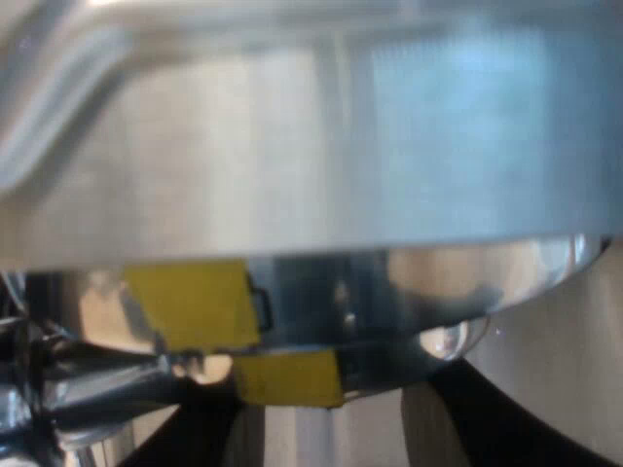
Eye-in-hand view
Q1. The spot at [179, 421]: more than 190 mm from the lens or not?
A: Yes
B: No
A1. B

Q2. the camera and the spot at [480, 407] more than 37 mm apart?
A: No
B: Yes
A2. B

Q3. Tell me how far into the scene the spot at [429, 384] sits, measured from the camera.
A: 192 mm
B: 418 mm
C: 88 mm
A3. C

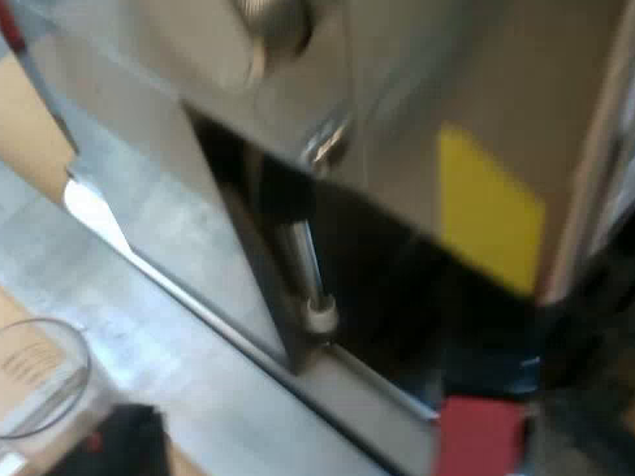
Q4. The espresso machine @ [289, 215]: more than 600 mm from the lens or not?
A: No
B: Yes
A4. A

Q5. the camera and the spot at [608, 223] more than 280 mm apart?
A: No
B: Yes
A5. A

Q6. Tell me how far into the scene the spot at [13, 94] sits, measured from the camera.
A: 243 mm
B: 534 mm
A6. B

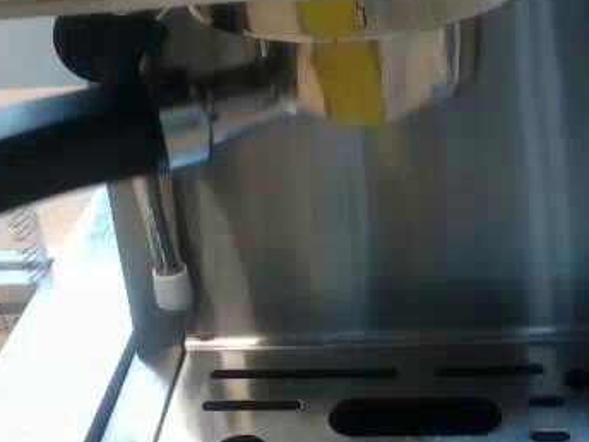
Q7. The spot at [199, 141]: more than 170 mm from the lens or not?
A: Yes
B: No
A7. A

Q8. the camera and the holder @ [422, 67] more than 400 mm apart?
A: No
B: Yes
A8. A

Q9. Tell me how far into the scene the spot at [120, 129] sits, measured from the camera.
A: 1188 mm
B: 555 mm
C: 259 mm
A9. C

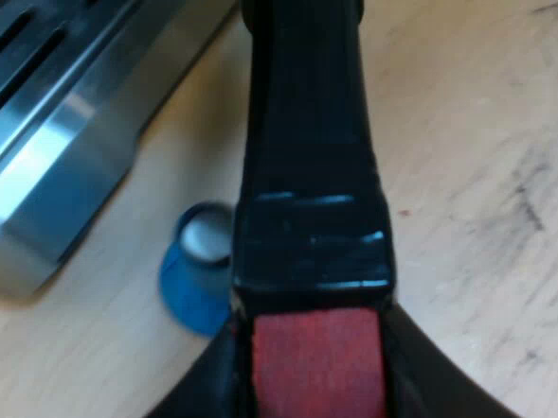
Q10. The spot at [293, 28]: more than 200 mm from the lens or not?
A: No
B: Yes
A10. A

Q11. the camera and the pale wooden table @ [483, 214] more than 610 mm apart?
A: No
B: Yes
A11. A

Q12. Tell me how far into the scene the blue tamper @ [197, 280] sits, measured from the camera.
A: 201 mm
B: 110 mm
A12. A

